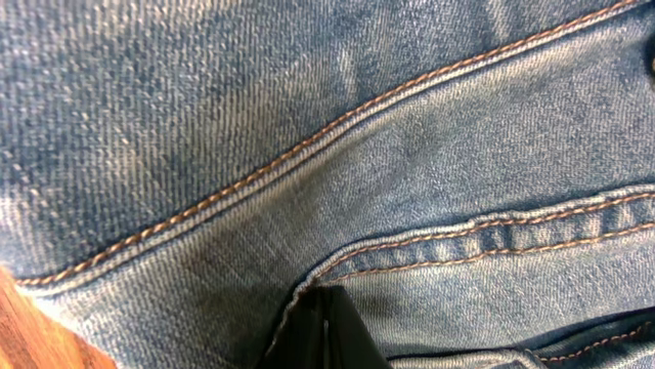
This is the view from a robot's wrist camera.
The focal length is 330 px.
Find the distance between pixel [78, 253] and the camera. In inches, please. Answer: 2.7 in
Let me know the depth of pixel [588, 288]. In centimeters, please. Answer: 11.2 cm
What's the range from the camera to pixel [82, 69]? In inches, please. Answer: 2.6 in
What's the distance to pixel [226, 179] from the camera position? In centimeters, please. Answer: 7.8 cm
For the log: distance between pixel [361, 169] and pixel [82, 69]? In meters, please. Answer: 0.068 m
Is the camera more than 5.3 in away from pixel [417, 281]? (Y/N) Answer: N
